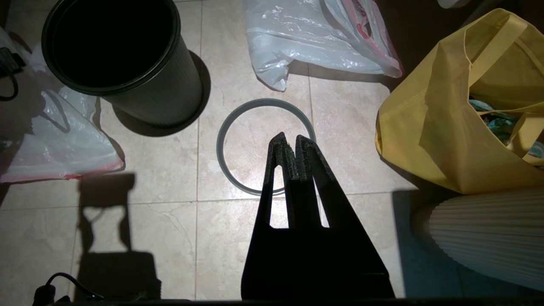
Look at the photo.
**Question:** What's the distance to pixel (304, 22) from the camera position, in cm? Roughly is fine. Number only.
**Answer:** 71

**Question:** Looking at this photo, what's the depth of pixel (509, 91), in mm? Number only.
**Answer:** 446

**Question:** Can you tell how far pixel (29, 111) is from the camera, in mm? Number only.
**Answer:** 663

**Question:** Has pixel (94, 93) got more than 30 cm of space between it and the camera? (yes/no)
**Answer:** yes

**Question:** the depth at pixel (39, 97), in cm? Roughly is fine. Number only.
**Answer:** 67

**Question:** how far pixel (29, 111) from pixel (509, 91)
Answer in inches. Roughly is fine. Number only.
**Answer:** 40

